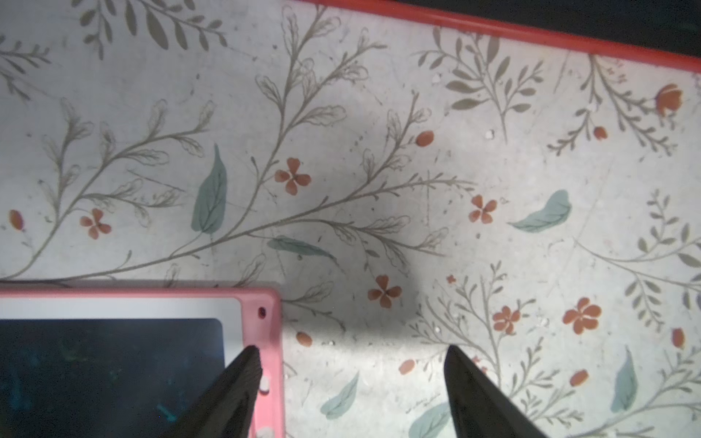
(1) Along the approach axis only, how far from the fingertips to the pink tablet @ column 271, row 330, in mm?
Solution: about 12 millimeters
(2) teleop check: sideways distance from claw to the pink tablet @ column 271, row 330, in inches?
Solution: 1.4 inches left
